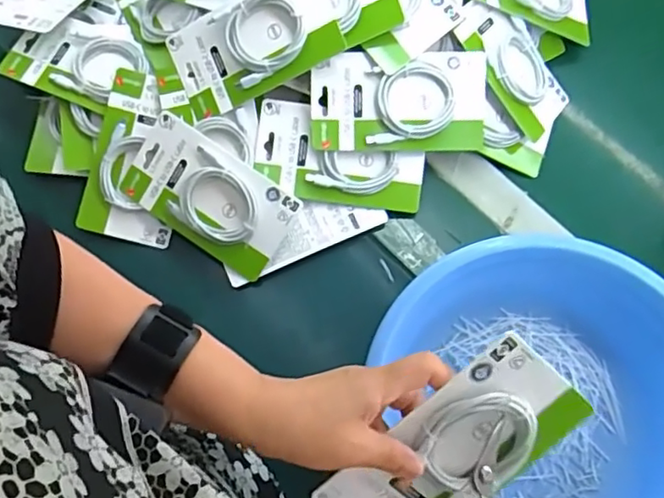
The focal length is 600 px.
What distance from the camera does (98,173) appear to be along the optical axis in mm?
656

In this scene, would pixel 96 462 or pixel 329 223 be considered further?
pixel 329 223

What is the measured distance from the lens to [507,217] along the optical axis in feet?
2.217

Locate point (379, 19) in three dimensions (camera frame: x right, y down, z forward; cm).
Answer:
(4.8, -23.3, 61.2)

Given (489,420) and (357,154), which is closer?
(489,420)

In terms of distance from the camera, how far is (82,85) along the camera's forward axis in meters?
0.670

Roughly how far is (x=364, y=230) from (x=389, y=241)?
0.099 ft

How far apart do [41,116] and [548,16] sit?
1.986 ft

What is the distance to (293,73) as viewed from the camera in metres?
0.623

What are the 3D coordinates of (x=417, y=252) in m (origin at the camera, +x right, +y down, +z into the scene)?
(0.093, 0.004, 0.656)

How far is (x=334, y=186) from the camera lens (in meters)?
0.649

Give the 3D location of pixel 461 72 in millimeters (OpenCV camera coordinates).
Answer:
(137, -187, 639)

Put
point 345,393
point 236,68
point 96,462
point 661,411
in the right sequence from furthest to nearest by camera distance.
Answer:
point 236,68 > point 661,411 > point 345,393 > point 96,462

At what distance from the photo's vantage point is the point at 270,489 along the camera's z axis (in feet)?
1.402

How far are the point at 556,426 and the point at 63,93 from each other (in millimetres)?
593

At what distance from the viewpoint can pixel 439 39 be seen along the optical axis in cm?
64.1

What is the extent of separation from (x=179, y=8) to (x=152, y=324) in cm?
48.4

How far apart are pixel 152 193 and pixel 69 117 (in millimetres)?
135

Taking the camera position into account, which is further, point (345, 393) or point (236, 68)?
point (236, 68)

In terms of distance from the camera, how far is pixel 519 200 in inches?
26.66

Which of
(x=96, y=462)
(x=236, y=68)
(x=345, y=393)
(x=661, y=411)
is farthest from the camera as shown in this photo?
(x=236, y=68)

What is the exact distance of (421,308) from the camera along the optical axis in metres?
0.555

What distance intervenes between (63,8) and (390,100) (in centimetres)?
39.6
